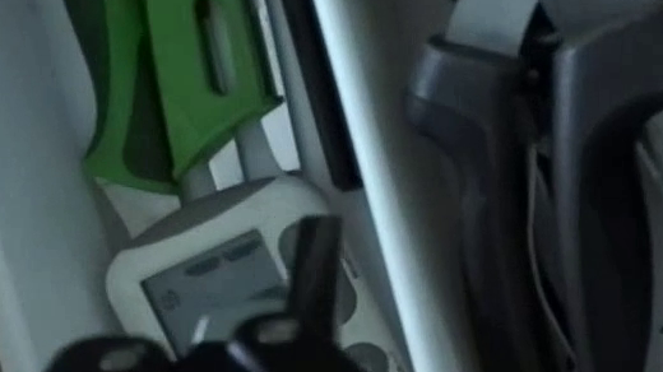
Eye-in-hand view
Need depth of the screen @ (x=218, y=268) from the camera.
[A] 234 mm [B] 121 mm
[A]
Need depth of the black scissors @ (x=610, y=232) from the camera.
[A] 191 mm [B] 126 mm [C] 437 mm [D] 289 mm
[A]
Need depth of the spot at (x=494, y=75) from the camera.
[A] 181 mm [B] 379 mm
[A]
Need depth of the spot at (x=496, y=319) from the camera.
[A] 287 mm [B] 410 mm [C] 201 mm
[C]
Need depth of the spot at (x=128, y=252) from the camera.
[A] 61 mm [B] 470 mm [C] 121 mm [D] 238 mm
[D]
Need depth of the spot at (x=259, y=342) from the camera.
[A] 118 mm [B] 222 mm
[A]
